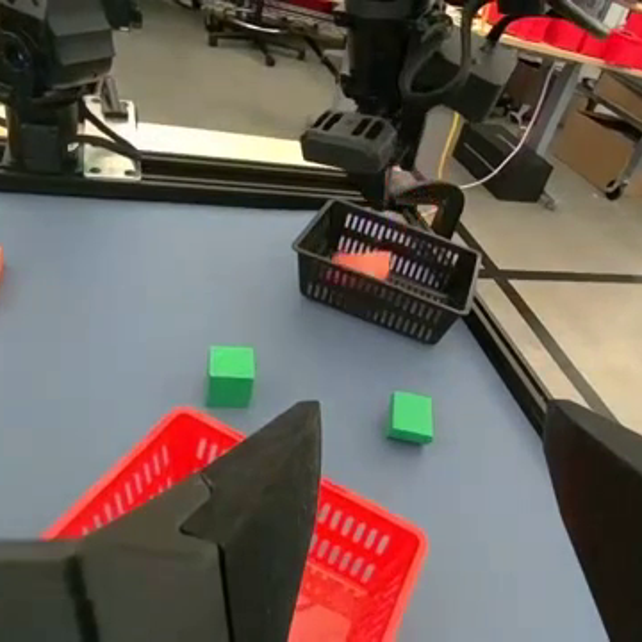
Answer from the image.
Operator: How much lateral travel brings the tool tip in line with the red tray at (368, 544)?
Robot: Left by 15 mm.
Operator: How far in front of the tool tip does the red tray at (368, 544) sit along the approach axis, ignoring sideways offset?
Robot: Approximately 148 mm.
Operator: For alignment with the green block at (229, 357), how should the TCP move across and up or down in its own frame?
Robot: Left by 110 mm / down by 102 mm.
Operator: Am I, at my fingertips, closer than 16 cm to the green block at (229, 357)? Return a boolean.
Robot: False
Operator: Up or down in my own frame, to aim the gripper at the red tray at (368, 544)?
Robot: Down.
